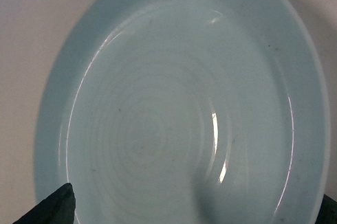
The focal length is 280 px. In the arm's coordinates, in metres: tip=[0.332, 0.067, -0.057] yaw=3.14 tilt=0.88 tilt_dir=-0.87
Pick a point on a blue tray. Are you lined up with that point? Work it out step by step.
Blue tray: at (181, 121)
Going straight down, the gripper lands at: (214, 191)
Gap right in the image: about -0.018 m
Gap up in the image: about 0.031 m
Image right, in the arm's axes = (cos(yaw), sin(yaw)) = (cos(3.14), sin(3.14)) = (-1.000, 0.002)
Image up, in the arm's axes = (-sin(yaw), cos(yaw)) = (-0.002, -1.000)
Move = gap right * image right + gap up * image up = -0.018 * (-1.000, 0.002) + 0.031 * (-0.002, -1.000) = (0.018, -0.031) m
Target = tip + move = (0.332, 0.067) + (0.018, -0.031) = (0.350, 0.036) m
Length of the move = sqrt(0.018^2 + (-0.031)^2) = 0.036 m
Lined up (within 0.02 m)? 0.036 >= 0.02, so no
